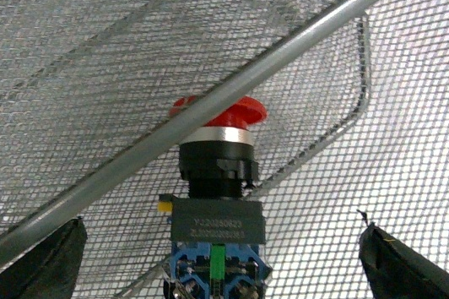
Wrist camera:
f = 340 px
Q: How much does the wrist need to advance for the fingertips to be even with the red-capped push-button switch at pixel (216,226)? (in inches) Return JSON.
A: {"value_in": 0.3}
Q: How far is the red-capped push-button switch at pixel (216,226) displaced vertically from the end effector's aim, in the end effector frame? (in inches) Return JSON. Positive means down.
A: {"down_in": 0.4}
